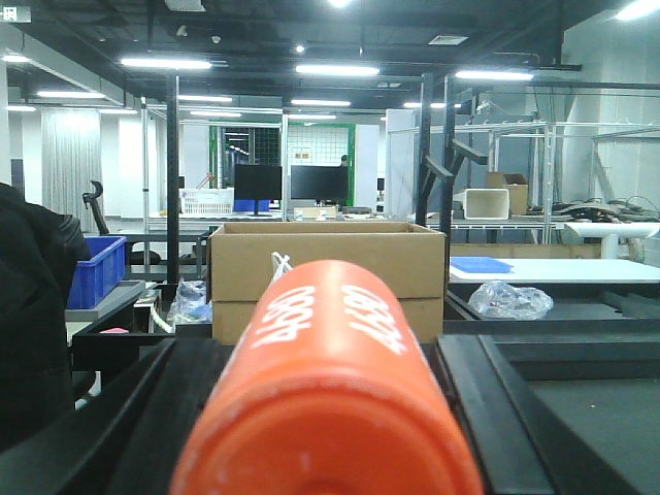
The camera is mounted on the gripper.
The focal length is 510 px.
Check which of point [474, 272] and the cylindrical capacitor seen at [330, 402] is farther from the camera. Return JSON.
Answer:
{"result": "point [474, 272]"}
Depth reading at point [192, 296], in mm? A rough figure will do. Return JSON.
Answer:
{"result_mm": 1405}
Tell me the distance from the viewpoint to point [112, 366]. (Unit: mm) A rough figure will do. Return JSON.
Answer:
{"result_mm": 1231}
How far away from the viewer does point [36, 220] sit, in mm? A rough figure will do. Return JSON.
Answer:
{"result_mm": 1028}
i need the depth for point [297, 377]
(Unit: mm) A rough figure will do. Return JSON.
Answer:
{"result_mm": 72}
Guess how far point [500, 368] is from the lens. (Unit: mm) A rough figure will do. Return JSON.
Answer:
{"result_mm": 93}
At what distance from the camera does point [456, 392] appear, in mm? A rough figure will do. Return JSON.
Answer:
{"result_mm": 85}
